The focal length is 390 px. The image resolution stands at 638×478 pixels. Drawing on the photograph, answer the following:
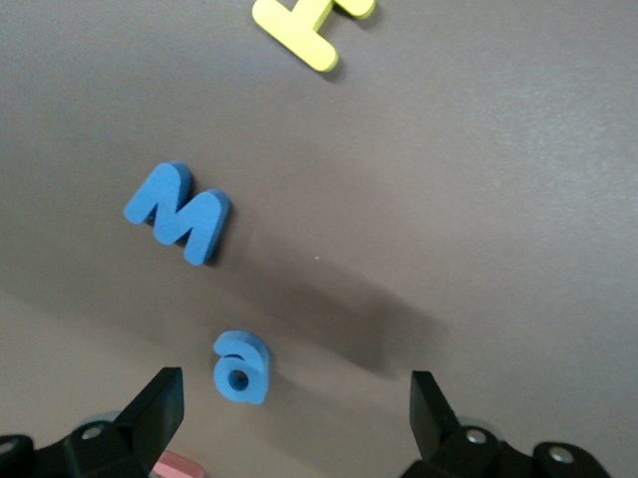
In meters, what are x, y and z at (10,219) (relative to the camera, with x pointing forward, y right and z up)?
(0.176, -0.143, 0.011)

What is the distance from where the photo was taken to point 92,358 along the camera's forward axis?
19.2cm

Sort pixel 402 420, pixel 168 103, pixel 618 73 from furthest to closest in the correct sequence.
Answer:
pixel 402 420 → pixel 168 103 → pixel 618 73

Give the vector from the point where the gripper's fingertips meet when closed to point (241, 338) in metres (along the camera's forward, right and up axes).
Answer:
(0.006, -0.025, 0.021)

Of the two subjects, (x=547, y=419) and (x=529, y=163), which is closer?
(x=529, y=163)

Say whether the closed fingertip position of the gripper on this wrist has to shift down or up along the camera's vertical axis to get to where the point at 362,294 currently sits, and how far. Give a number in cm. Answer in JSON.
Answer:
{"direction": "up", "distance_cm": 4.1}

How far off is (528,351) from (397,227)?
7.4cm

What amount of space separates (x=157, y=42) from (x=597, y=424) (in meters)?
0.23

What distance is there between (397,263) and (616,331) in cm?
8.7

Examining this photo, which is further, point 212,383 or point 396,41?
point 212,383

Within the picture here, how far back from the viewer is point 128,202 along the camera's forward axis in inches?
6.43

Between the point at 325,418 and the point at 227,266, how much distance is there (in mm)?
85

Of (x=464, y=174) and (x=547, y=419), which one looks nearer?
(x=464, y=174)

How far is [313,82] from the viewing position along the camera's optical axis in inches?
5.39

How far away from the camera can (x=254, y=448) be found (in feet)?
0.63

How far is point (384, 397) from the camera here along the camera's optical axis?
0.17 metres

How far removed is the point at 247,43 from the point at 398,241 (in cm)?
9.1

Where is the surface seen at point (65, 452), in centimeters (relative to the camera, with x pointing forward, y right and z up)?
(9.9, -6.6, -5.4)

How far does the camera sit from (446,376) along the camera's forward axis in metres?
0.16

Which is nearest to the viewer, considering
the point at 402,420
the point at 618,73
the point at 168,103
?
the point at 618,73

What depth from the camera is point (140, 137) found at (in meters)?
0.15

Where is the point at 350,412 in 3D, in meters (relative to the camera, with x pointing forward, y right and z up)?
(0.177, 0.013, -0.078)

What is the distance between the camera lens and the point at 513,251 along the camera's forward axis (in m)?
0.14

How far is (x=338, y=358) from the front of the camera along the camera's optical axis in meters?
0.17

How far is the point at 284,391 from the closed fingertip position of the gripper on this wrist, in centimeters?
1.8

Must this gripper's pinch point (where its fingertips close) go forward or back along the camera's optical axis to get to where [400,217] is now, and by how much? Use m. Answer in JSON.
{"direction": "back", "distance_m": 0.018}

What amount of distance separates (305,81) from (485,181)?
0.07m
